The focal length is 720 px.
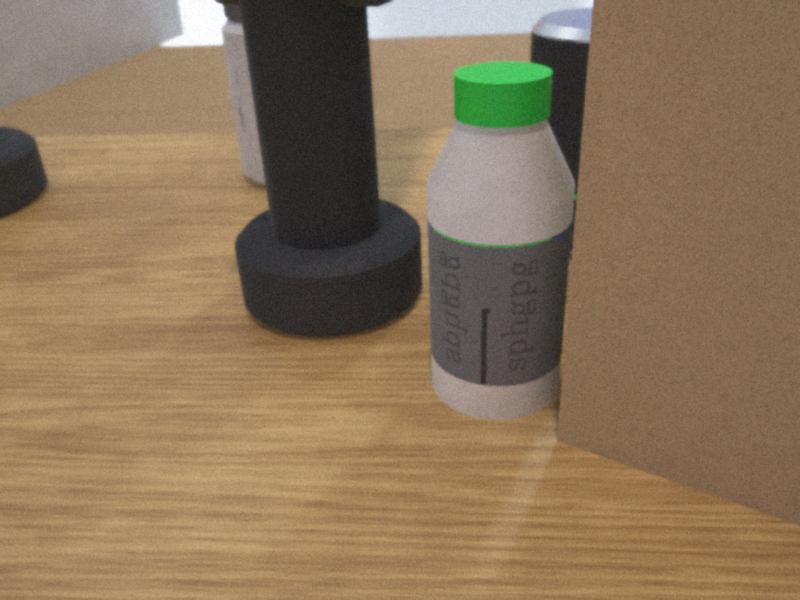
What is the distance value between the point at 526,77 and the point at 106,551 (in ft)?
0.62

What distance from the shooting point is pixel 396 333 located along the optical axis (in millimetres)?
311

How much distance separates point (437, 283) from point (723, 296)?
91mm

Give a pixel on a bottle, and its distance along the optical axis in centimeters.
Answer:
(499, 245), 22.3 centimeters

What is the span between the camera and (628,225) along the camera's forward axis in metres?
0.20

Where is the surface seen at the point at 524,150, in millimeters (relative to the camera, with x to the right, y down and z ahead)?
(38, -45, 217)

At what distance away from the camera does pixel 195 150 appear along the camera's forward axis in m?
0.55

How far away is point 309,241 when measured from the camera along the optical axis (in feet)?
1.00

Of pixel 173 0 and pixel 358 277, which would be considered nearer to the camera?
pixel 358 277

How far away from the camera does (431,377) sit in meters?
0.28

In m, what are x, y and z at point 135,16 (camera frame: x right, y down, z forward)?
(-1.659, -1.779, 4.513)

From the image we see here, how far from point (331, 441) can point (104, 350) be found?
121 mm

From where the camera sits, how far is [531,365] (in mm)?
248

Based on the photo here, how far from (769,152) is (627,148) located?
3.4cm

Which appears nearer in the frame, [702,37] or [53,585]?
[702,37]

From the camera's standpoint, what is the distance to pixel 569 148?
0.34 m

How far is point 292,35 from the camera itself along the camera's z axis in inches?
10.34

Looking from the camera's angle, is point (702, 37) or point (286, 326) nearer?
point (702, 37)
